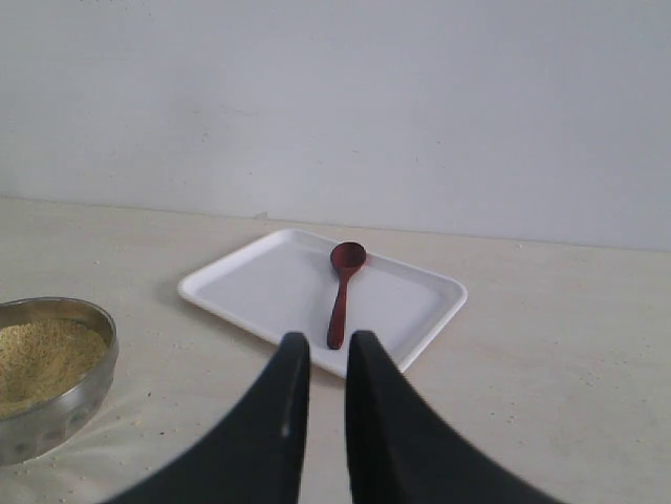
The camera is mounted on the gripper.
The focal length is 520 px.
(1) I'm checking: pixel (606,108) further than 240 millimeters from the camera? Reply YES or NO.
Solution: YES
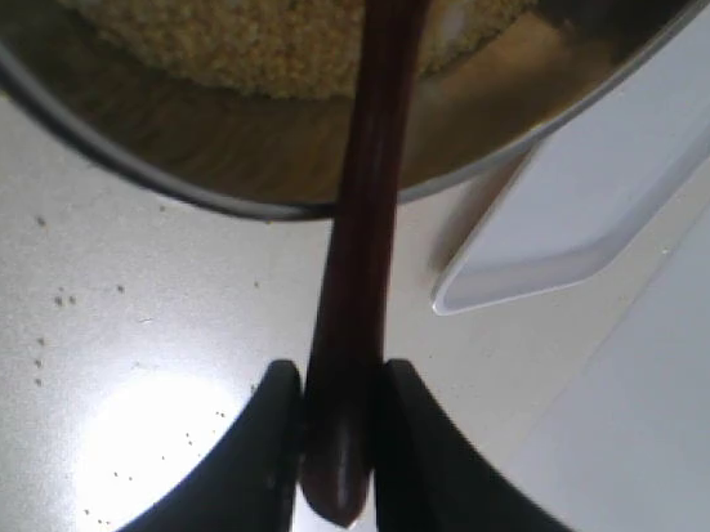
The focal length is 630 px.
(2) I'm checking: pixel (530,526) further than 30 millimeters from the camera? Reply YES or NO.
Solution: YES
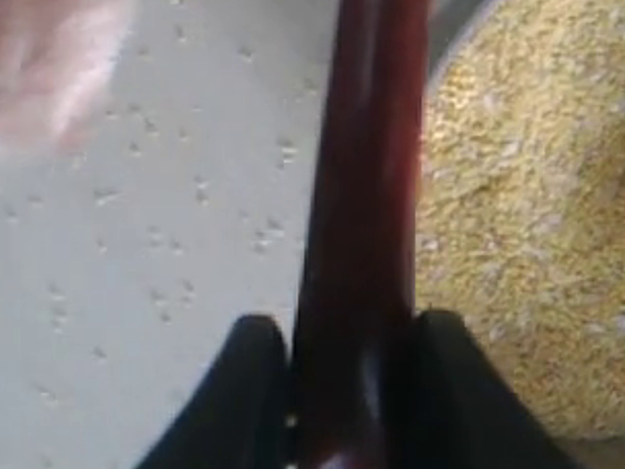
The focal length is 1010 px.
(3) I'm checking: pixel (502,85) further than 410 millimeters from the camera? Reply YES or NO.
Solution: NO
